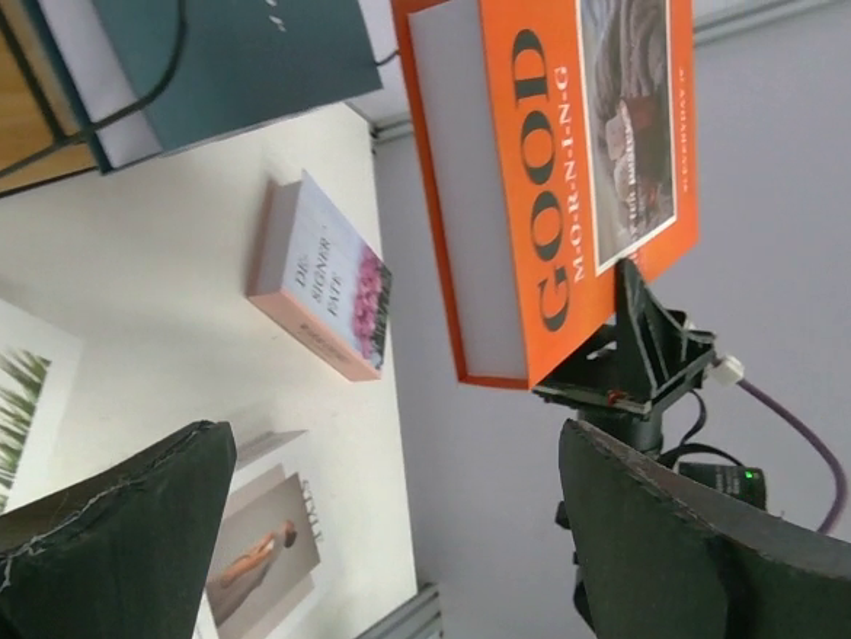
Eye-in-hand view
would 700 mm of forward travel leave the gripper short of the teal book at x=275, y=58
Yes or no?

no

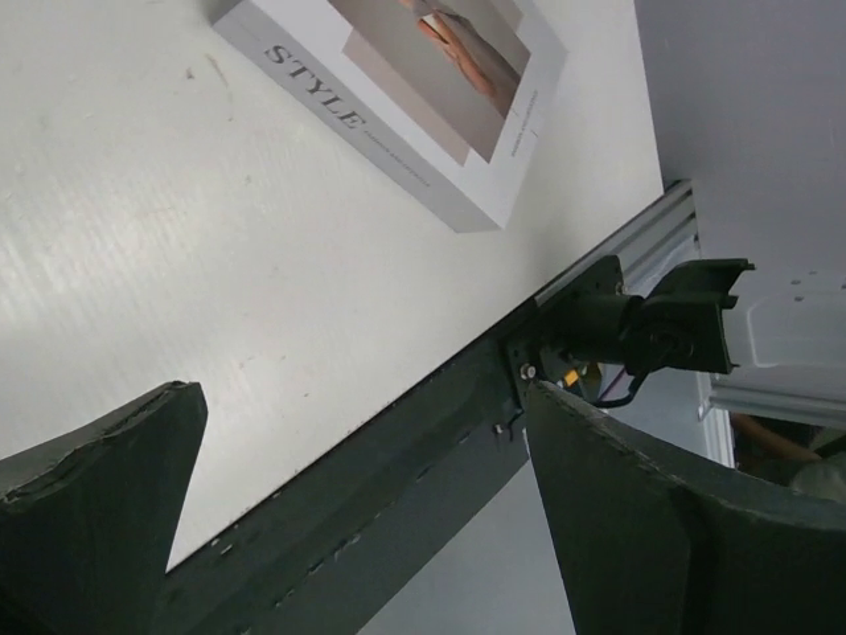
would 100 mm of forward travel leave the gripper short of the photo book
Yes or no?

yes

